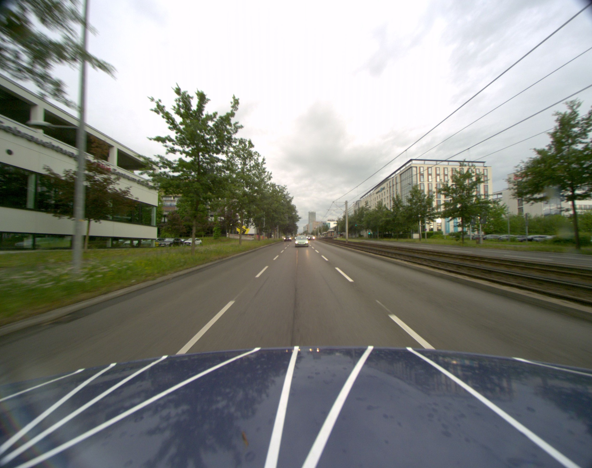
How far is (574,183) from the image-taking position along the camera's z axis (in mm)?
18914

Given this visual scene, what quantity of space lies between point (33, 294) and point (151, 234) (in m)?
23.8

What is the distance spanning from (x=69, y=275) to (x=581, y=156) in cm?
3051

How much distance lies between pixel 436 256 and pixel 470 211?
20.9 m

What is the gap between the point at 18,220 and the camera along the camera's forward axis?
13561mm

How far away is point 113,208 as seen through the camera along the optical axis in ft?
48.8

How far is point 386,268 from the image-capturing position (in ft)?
32.7

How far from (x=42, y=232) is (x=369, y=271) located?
2100 cm

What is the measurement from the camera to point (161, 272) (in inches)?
351

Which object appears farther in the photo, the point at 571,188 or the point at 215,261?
the point at 571,188

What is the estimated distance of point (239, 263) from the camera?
13247 mm

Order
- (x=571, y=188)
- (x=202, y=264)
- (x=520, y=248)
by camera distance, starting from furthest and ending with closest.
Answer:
1. (x=520, y=248)
2. (x=571, y=188)
3. (x=202, y=264)

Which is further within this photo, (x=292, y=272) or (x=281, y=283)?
(x=292, y=272)

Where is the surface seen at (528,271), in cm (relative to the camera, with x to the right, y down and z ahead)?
(943, 154, 882)

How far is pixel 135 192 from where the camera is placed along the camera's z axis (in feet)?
77.0

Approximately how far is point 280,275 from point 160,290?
430cm

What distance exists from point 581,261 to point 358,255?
13.2m

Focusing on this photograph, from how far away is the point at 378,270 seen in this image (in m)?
9.62

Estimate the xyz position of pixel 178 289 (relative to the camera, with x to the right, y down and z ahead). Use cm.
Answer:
(-387, 182, 725)

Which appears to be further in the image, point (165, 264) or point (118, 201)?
point (118, 201)

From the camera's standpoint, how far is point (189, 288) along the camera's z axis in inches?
285

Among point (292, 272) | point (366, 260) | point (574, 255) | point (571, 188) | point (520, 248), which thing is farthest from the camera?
point (520, 248)

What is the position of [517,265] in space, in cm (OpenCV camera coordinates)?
(1094, 157, 1074)
